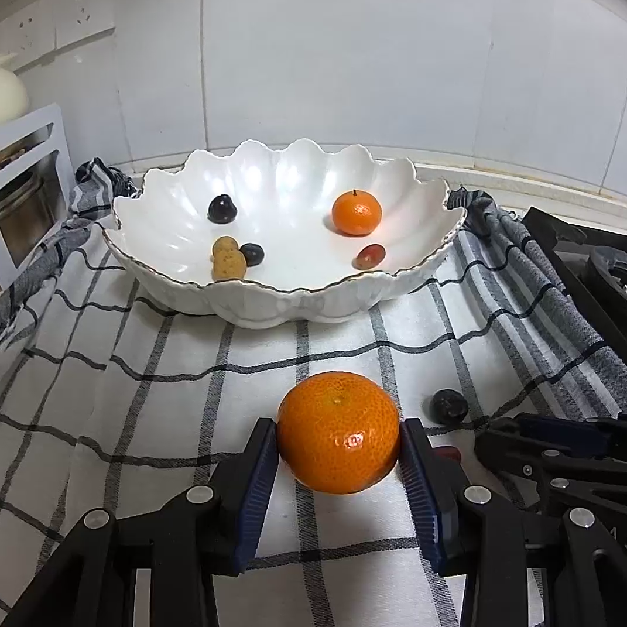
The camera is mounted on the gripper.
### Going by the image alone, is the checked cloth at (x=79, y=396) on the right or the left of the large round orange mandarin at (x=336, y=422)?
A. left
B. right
A

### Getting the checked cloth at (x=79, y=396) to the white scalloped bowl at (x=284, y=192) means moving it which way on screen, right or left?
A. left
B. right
B

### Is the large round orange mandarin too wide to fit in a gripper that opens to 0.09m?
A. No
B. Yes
A

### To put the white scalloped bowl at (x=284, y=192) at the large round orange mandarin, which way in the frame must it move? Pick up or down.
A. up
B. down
B

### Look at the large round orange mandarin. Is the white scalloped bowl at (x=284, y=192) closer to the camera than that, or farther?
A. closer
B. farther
B

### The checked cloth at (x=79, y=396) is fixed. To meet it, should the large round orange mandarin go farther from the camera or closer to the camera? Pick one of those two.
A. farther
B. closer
A

